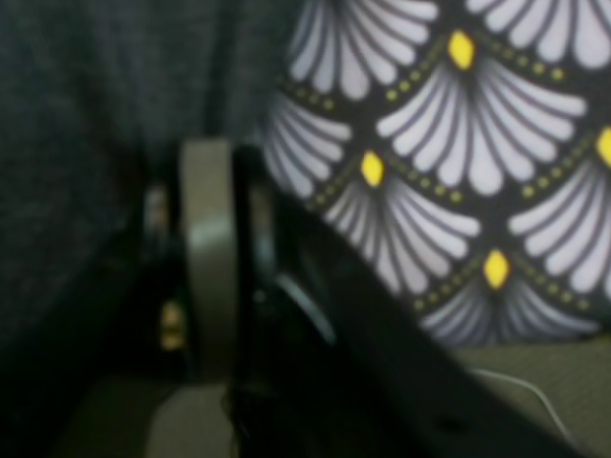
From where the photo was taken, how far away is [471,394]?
63 millimetres

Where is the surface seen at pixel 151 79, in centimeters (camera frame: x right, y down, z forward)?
(-3.1, -3.0, 11.1)

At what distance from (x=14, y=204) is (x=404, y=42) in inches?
3.43

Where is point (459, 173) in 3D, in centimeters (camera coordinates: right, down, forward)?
(2.6, -1.0, 10.4)

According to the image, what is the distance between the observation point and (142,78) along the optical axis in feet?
0.364

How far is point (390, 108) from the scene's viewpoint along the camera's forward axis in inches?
4.14

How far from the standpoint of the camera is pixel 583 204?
3.94 inches

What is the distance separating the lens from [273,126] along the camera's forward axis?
10.8 cm

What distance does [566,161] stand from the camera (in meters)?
0.100

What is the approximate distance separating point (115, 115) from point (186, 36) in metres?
0.022

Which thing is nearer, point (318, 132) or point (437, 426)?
point (437, 426)

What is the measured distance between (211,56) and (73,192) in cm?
4.2

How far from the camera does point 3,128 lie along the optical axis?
0.118 metres

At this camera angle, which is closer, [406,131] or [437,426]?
[437,426]

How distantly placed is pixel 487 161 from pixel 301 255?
0.038 m

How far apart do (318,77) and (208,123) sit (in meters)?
0.022

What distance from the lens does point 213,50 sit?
4.24 inches

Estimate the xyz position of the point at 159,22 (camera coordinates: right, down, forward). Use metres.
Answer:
(-0.029, -0.040, 0.109)

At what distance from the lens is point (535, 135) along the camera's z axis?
0.101 metres

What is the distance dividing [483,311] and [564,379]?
0.789m
